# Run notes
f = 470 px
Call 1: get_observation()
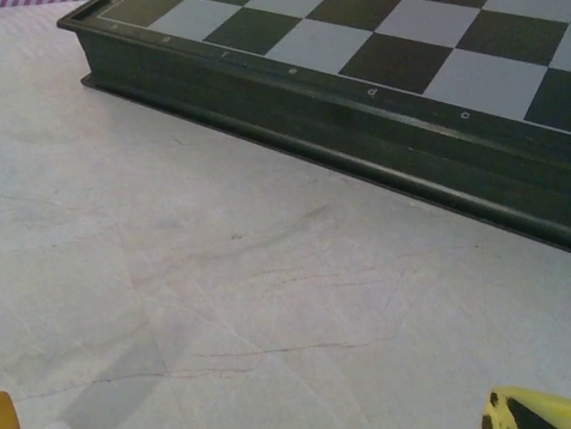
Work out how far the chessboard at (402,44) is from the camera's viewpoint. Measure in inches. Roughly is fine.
roughly 9 in

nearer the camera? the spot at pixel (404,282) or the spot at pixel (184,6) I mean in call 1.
the spot at pixel (404,282)

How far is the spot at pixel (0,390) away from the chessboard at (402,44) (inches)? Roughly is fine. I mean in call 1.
roughly 9 in

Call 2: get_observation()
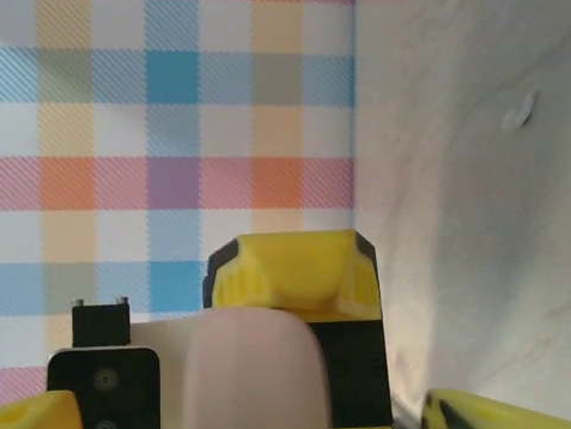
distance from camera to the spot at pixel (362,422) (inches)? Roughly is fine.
roughly 7 in

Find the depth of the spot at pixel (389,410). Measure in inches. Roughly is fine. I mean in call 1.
roughly 6 in

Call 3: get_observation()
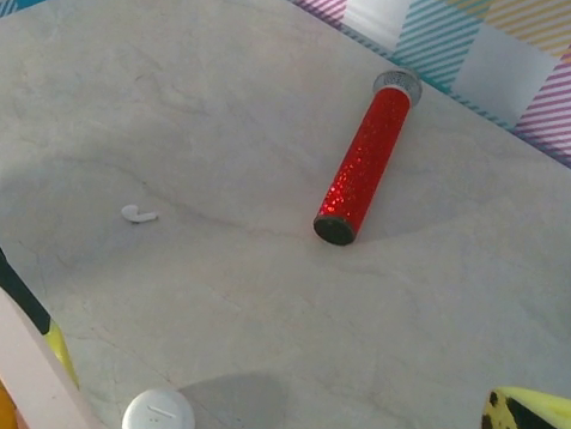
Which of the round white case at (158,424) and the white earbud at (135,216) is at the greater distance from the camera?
the white earbud

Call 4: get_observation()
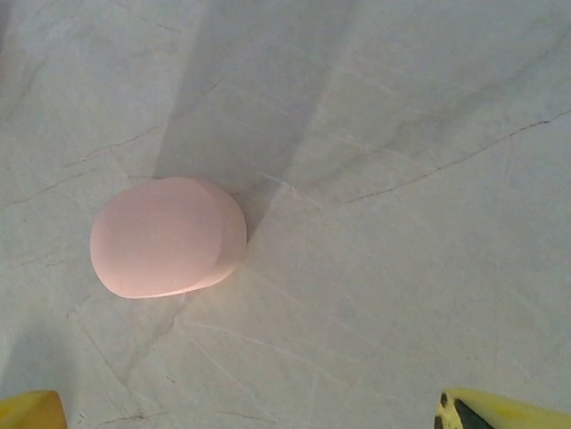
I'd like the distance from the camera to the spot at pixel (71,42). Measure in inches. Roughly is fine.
roughly 9 in

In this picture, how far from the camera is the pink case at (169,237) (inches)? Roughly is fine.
roughly 6 in

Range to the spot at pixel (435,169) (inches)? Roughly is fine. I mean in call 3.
roughly 20 in

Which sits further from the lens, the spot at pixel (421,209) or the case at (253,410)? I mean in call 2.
the spot at pixel (421,209)

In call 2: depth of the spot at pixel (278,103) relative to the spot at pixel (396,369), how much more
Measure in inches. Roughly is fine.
roughly 8 in

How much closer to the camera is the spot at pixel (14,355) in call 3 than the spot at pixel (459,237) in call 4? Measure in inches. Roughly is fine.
3 in

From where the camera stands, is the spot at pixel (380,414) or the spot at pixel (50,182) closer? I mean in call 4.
the spot at pixel (380,414)

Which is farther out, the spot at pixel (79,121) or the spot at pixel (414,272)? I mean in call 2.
the spot at pixel (79,121)

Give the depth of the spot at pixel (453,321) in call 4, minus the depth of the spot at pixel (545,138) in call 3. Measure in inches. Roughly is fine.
-16 in

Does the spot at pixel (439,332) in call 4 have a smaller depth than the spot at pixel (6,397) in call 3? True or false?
false

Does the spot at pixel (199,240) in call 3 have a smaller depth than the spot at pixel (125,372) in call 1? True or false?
false

